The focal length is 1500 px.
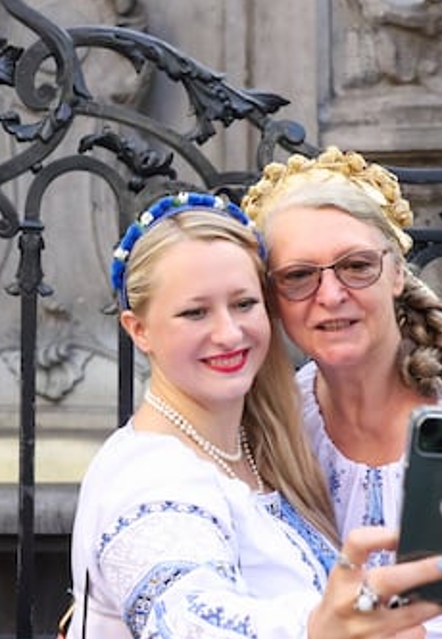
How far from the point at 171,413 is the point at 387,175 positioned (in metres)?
0.51

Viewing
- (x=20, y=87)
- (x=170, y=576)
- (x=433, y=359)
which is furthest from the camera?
(x=20, y=87)

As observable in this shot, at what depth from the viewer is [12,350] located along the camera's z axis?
15.3 feet

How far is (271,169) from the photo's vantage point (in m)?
1.92

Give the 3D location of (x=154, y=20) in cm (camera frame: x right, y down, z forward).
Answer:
(-23, -103, 511)

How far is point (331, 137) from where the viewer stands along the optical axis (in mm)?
4943

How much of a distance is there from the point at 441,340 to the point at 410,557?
0.69 m

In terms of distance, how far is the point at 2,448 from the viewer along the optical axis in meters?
4.06

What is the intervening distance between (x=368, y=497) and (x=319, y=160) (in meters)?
0.43

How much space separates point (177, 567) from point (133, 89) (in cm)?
358

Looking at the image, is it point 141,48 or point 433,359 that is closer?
point 433,359

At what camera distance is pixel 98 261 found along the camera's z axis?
4.84m

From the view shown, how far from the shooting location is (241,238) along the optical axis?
1.67 m

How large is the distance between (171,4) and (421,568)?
4112 mm

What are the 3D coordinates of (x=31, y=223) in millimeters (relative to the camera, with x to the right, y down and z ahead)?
(-338, -172, 2683)

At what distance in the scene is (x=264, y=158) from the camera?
8.98ft

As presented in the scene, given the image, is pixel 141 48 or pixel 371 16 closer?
pixel 141 48

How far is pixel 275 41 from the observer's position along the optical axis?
16.2 ft

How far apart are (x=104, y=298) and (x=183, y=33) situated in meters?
0.98

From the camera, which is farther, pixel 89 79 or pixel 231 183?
pixel 89 79

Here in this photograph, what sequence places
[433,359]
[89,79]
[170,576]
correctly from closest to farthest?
[170,576] → [433,359] → [89,79]

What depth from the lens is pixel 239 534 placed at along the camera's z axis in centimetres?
159

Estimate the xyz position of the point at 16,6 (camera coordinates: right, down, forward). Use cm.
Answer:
(-36, -55, 265)
